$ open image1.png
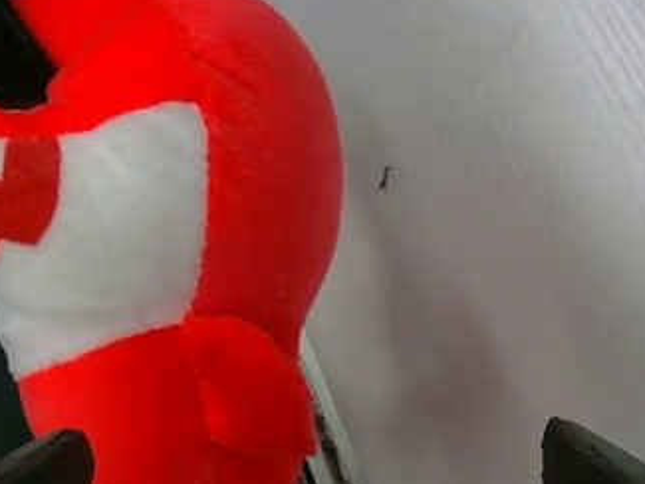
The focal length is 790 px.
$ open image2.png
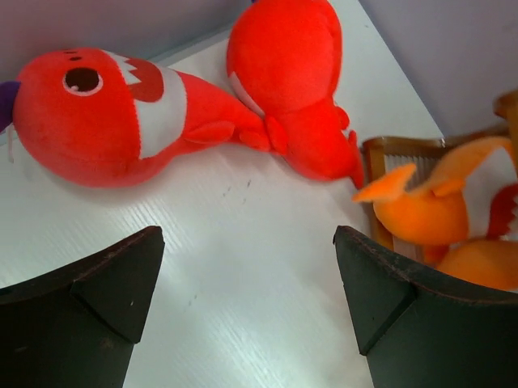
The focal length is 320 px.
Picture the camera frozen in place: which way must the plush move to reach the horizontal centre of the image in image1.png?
right
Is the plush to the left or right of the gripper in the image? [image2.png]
left
